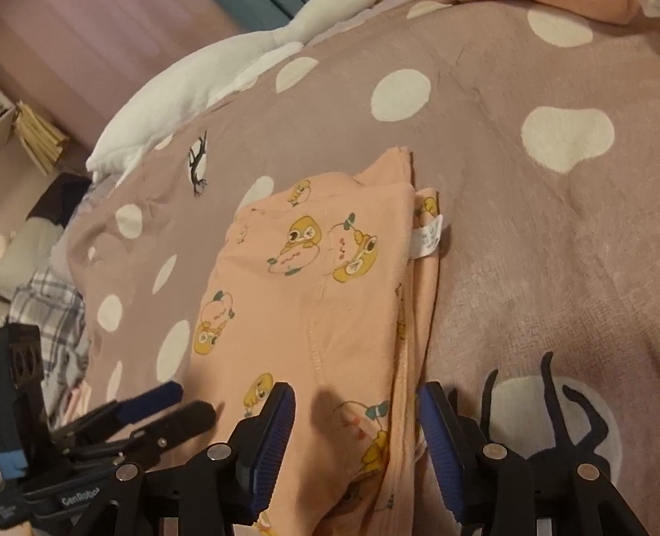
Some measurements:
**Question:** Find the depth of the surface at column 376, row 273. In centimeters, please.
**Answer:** about 15.5 centimeters

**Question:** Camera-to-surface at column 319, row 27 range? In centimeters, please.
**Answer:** about 60.6 centimeters

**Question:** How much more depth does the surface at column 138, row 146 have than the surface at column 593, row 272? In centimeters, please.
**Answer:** about 47.2 centimeters

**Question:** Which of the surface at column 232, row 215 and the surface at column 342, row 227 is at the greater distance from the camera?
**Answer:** the surface at column 232, row 215

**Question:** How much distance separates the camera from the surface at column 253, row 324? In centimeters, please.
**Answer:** about 19.3 centimeters

